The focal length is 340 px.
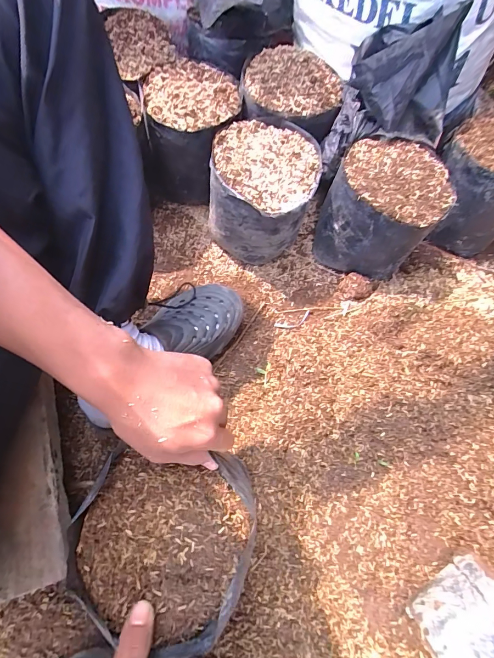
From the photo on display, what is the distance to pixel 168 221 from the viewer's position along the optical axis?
62.5 cm

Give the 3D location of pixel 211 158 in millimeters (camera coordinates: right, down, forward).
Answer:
(-50, -243, 489)

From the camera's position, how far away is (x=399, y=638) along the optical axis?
0.422 meters

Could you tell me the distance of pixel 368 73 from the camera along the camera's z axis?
18.91 inches

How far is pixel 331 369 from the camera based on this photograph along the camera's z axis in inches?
19.05

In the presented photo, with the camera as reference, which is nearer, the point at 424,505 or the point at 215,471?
the point at 215,471

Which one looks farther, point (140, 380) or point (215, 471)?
point (215, 471)

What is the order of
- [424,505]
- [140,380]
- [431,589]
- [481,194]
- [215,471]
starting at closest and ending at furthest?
1. [140,380]
2. [215,471]
3. [431,589]
4. [424,505]
5. [481,194]

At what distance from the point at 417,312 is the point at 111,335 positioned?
0.471 m

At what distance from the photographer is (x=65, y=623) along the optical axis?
40.5 centimetres

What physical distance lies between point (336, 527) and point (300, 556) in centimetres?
6.2

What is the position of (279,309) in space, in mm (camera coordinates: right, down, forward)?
(55, -33, 577)

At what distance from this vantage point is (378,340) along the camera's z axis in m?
0.509

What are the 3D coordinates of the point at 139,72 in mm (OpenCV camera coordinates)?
(-182, -437, 583)

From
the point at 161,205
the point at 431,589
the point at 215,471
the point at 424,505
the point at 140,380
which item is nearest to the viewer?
the point at 140,380

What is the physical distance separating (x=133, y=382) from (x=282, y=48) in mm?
623

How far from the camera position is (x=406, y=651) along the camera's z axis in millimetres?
414

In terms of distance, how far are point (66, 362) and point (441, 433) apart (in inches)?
17.90

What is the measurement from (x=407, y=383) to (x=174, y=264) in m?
0.412

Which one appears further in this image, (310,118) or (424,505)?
(310,118)

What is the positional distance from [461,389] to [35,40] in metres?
0.596

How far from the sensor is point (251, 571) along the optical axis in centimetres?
41.9

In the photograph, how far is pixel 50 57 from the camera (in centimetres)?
27.5
